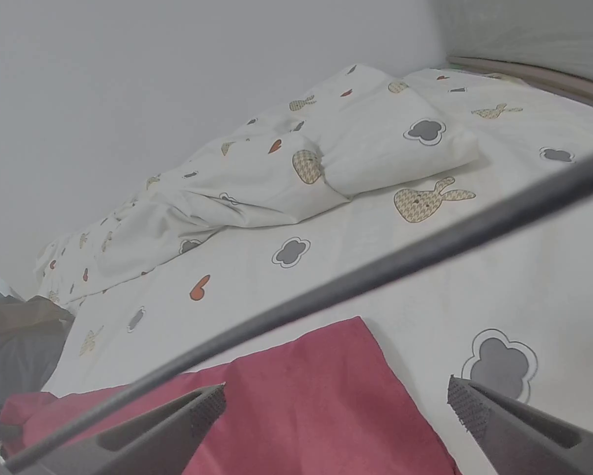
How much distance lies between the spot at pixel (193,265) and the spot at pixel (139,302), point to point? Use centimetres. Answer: About 12.9 cm
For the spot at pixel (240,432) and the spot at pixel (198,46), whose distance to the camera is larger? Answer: The spot at pixel (198,46)
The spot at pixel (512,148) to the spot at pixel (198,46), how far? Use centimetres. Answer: About 87.2 cm
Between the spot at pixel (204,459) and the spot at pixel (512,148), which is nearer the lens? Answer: The spot at pixel (204,459)
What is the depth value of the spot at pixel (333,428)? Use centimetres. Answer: About 12.3 cm
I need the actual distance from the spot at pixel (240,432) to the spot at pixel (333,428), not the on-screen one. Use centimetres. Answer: About 7.0 cm
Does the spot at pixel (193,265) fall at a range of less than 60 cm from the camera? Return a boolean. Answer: True
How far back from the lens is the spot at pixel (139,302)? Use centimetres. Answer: About 40.2 cm
